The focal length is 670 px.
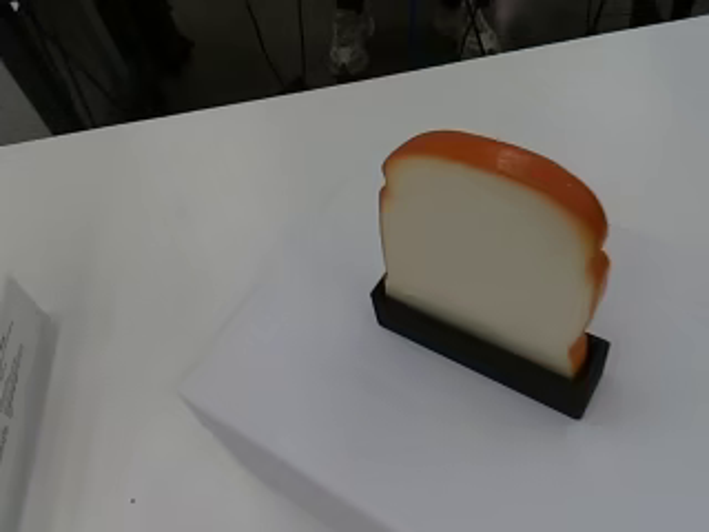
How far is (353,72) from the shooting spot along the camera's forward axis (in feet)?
6.63

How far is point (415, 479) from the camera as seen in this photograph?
13.25 inches

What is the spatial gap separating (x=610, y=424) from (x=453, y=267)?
11.5cm

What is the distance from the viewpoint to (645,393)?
1.136 feet

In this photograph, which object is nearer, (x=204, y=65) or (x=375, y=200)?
(x=375, y=200)

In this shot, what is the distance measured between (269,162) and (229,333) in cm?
27.3

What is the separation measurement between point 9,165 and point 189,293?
288 millimetres

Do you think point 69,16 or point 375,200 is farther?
point 69,16

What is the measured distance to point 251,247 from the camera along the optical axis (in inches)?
22.90

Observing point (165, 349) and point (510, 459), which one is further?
point (165, 349)

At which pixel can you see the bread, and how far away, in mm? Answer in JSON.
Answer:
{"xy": [486, 256], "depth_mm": 300}

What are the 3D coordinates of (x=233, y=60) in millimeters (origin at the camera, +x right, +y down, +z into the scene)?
(-390, -646, 2127)

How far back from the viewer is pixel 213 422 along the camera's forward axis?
38.7cm

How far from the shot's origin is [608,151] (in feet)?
1.90

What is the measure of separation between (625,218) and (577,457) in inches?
10.41

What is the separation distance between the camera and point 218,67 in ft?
6.95

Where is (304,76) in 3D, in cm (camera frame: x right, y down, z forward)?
(-16.0, -57.3, 203.6)

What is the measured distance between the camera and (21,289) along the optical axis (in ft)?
1.77
